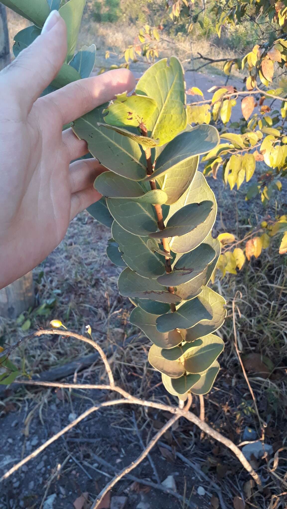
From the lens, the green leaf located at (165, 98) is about 13.7 inches away.
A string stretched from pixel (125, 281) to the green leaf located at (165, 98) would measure 7.0 inches.
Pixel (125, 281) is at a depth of 17.6 inches.
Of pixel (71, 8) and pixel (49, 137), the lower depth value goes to pixel (71, 8).
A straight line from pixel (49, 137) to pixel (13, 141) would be 1.5 inches long.
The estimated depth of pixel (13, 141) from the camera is 19.9 inches.
